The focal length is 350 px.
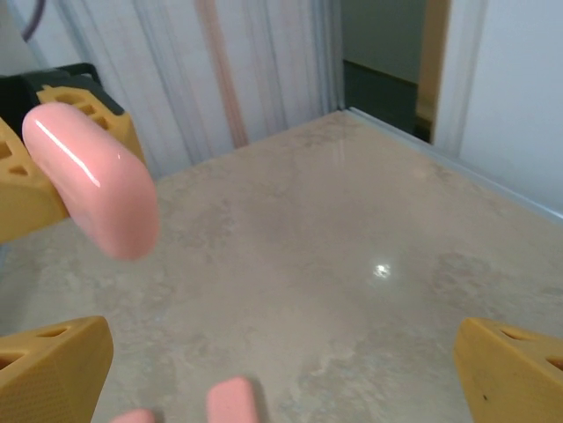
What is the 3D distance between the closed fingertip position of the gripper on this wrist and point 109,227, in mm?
62

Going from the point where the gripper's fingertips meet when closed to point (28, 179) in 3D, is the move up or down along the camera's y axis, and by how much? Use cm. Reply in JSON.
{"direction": "up", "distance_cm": 4.4}

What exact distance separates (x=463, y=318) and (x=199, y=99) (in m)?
0.609

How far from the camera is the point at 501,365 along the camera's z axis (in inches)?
2.96

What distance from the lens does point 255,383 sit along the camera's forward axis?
344 millimetres

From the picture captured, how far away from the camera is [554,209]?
1.513ft

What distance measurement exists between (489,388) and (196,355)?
351mm

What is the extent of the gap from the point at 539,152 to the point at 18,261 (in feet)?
2.764

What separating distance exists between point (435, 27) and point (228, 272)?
0.542 m

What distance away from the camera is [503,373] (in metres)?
0.075

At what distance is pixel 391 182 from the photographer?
0.558 meters

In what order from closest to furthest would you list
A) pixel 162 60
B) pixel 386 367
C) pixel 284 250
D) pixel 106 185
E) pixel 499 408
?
pixel 499 408 → pixel 106 185 → pixel 386 367 → pixel 284 250 → pixel 162 60

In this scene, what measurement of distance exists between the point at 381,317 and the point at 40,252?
1.796 feet

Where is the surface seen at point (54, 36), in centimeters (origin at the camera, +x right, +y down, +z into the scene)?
(-36.7, -28.2, 56.2)

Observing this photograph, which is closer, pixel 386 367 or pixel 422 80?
pixel 386 367

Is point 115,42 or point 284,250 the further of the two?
point 115,42

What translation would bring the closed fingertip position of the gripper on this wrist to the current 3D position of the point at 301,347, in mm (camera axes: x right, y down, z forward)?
(22, 112, 272)

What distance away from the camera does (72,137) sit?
0.360ft

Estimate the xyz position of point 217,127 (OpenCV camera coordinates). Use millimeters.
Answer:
(-136, -180, 763)

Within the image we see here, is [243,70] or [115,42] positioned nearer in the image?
[115,42]

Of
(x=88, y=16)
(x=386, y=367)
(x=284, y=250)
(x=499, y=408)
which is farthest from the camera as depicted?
(x=88, y=16)

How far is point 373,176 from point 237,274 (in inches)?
11.09

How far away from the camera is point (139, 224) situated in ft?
0.362

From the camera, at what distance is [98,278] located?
500mm

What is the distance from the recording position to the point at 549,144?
1.659 ft

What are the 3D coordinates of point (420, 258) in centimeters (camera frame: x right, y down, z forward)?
(17.5, 6.1, 43.1)

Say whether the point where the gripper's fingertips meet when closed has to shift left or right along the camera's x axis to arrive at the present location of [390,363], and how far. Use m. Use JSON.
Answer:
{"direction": "right", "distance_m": 0.108}
